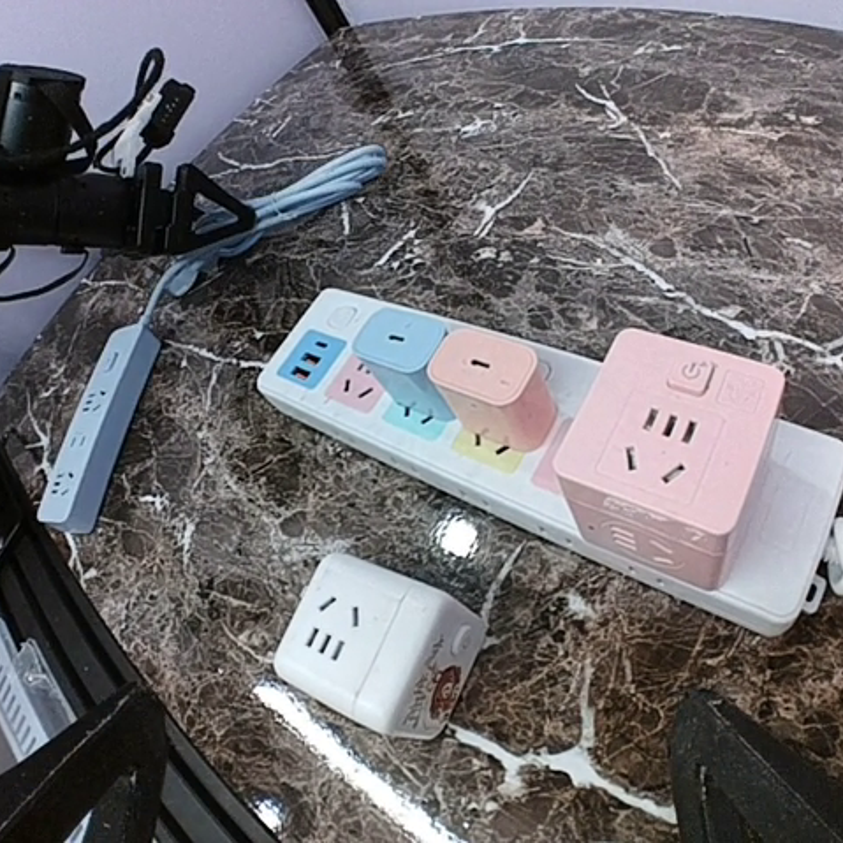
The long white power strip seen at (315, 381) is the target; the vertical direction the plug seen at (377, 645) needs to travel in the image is up.
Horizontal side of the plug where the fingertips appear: right
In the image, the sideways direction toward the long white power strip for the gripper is left.
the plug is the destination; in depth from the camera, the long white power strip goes closer
